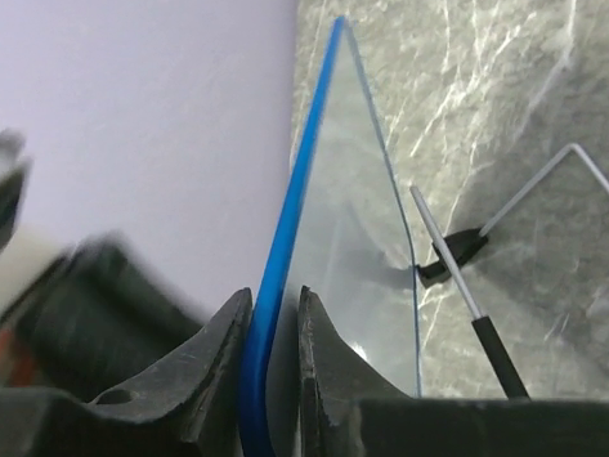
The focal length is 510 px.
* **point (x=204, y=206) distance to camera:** 76.5 cm.
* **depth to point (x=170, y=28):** 70.0 cm.
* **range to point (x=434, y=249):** 45.3 cm.
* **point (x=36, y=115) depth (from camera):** 65.6 cm.
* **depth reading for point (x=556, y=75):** 34.3 cm.
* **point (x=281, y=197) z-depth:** 80.9 cm.
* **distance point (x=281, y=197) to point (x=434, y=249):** 39.4 cm.
